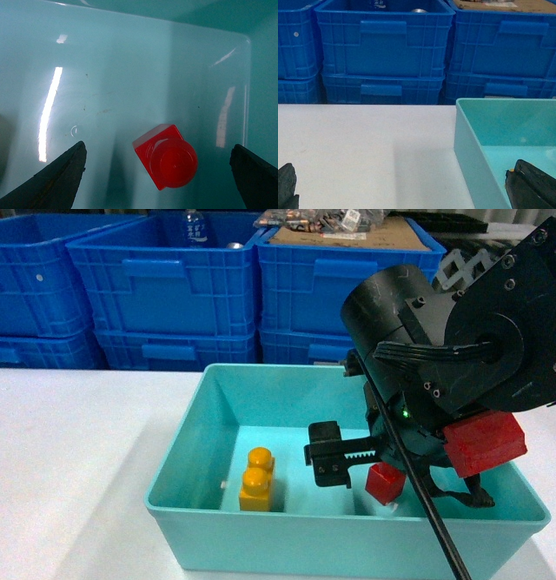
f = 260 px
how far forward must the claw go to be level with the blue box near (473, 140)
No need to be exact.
approx. 212 mm

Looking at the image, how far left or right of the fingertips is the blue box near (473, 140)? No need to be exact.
right by 118 mm

